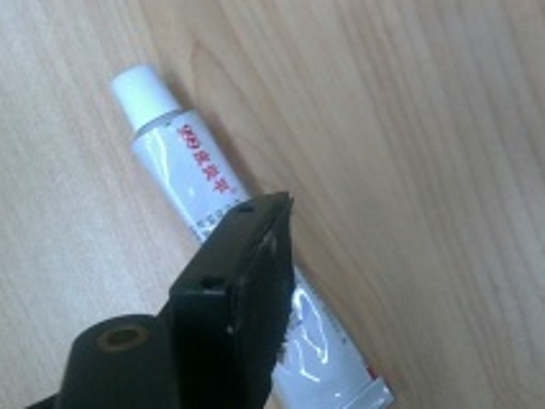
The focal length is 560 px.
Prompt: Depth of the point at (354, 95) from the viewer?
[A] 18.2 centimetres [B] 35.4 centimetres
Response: [A]

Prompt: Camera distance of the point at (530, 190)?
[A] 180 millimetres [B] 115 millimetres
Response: [A]

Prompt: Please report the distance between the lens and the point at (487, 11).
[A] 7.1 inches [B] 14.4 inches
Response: [A]

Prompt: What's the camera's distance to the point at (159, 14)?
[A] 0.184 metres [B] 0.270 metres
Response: [A]

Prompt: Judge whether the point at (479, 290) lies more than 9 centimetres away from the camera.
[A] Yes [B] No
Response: [A]

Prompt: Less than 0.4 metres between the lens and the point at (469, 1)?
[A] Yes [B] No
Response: [A]

